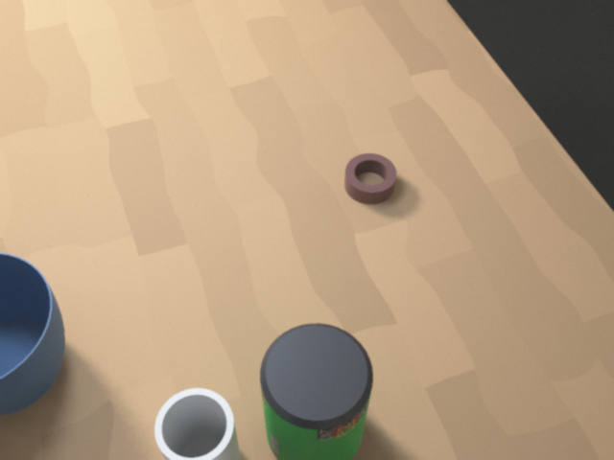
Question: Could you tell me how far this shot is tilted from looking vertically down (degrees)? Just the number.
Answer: 36

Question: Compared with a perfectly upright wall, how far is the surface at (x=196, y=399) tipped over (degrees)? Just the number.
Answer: 1

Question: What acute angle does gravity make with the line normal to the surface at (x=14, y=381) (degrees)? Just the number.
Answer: 88

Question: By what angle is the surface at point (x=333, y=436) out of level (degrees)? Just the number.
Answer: 90

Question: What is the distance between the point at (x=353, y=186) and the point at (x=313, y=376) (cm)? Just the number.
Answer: 25.3

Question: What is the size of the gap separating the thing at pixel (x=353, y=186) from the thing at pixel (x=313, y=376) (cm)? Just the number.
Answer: 19.1

